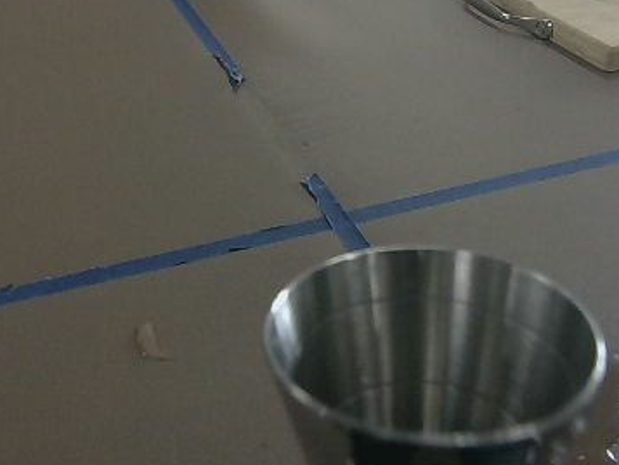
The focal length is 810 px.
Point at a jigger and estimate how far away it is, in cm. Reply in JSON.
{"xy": [441, 370], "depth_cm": 16.7}
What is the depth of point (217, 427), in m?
0.249
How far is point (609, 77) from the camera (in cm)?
48.7
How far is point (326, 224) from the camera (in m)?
0.347
